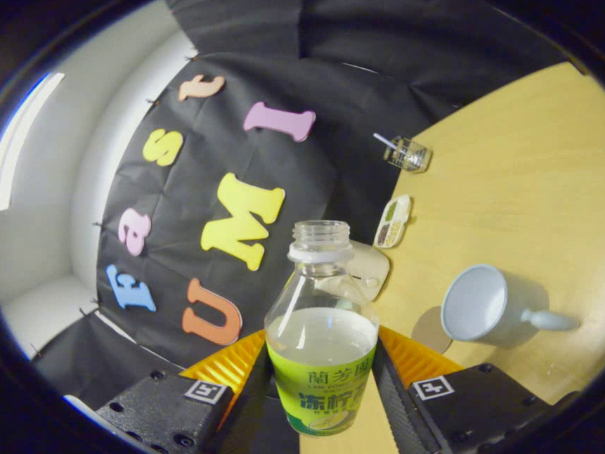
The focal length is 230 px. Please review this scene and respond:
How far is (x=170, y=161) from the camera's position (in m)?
0.887

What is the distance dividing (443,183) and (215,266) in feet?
2.834

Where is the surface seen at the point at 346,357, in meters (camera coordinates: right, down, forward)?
(0.019, 0.070, 0.088)

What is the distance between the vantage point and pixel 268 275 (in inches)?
32.97

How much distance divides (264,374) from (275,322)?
0.038m

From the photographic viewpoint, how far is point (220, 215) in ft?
2.828

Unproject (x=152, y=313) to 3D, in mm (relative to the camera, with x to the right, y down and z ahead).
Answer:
(-797, 498, 899)

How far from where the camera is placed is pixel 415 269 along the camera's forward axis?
1.430ft

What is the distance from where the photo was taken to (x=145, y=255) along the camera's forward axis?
0.898 m

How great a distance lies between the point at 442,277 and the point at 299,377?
1.114 ft

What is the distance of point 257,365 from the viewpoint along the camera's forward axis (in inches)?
3.64

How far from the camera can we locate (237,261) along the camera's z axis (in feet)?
2.820

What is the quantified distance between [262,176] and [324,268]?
0.791m

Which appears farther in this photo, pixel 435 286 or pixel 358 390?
pixel 435 286

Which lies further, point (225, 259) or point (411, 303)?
point (225, 259)

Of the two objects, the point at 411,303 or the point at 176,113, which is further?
the point at 176,113

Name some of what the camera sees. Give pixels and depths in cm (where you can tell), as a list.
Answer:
- wooden table (533, 190)
- round brownish coaster (433, 330): 27.4 cm
- pale blue cup (476, 304)
- glass jar (407, 154)
- clear plastic bottle (322, 330)

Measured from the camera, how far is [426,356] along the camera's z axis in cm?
8.2
